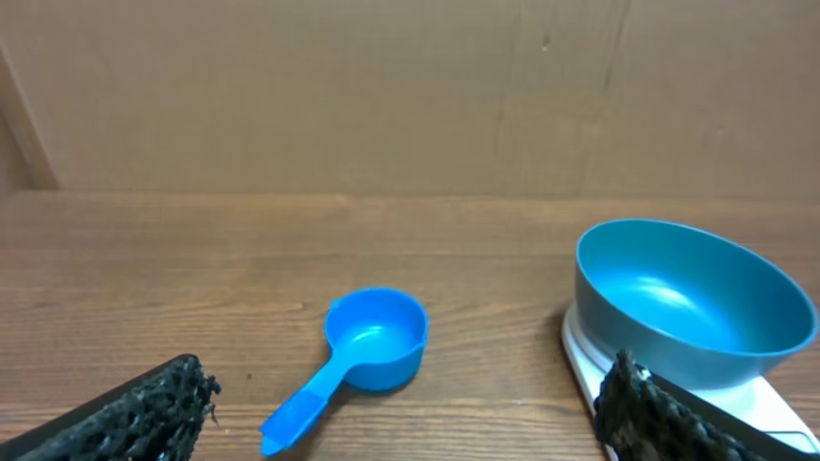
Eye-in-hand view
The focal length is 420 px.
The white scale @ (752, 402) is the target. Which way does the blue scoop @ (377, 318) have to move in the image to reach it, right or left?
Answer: right
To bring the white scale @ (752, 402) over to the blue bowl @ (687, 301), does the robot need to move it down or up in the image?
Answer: up
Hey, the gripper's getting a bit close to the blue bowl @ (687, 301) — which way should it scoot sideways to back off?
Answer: left
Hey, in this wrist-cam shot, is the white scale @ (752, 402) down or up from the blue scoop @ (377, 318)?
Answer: down
